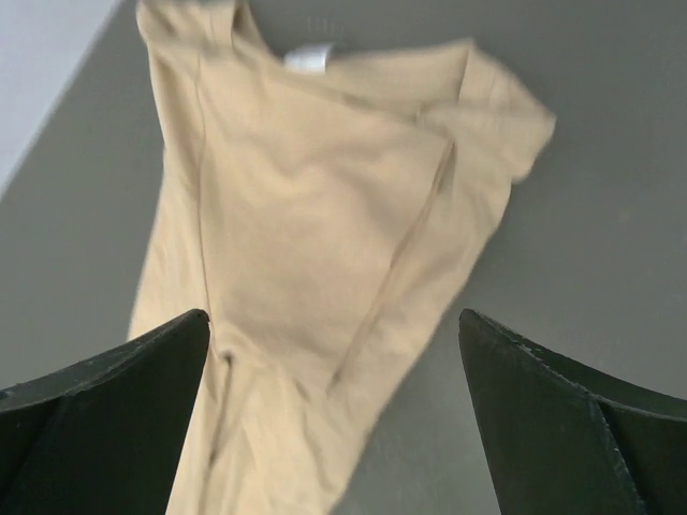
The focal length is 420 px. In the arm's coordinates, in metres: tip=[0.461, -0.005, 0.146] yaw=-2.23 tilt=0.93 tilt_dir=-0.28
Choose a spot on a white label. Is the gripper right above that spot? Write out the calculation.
White label: at (308, 59)
Going straight down, the gripper lands at: (416, 291)
Offset right in the image ≈ -0.064 m
Offset up in the image ≈ 0.139 m
Image right, in the arm's axes = (cos(yaw), sin(yaw)) = (cos(-2.23), sin(-2.23)) = (-0.612, -0.790)
Image up, in the arm's axes = (-sin(yaw), cos(yaw)) = (0.790, -0.612)
Move = offset right × image right + offset up × image up = -0.064 × (-0.612, -0.790) + 0.139 × (0.790, -0.612) = (0.149, -0.035) m
New position = tip + move = (0.461, -0.005) + (0.149, -0.035) = (0.610, -0.040) m
Distance to move = √(0.149² + (-0.035)²) = 0.153 m
Lined up (within 0.02 m)? 0.153 ≥ 0.02, so no
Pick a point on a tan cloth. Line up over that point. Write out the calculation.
Tan cloth: at (333, 204)
Going straight down, the gripper lands at: (416, 291)
Offset right in the image ≈ -0.053 m
Offset up in the image ≈ 0.052 m
Image right, in the arm's axes = (cos(yaw), sin(yaw)) = (cos(-2.23), sin(-2.23)) = (-0.612, -0.790)
Image up, in the arm's axes = (-sin(yaw), cos(yaw)) = (0.790, -0.612)
Move = offset right × image right + offset up × image up = -0.053 × (-0.612, -0.790) + 0.052 × (0.790, -0.612) = (0.074, 0.010) m
New position = tip + move = (0.461, -0.005) + (0.074, 0.010) = (0.535, 0.005) m
Distance to move = √(0.074² + 0.010²) = 0.075 m
Lined up before moving (within 0.02 m)? 0.075 ≥ 0.02, so no
